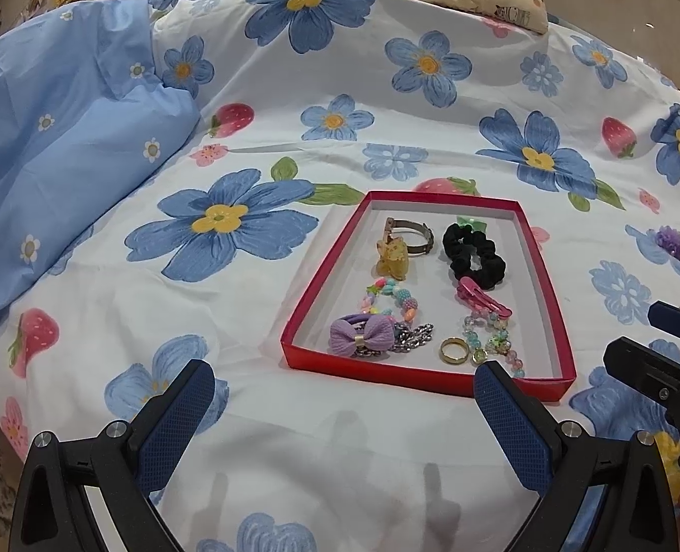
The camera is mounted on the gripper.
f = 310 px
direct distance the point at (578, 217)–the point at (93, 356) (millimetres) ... 644
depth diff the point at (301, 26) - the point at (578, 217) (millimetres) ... 115
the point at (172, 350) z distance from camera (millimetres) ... 206
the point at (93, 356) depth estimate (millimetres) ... 223
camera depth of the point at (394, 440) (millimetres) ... 150
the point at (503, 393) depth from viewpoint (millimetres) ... 83
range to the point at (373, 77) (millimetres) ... 531
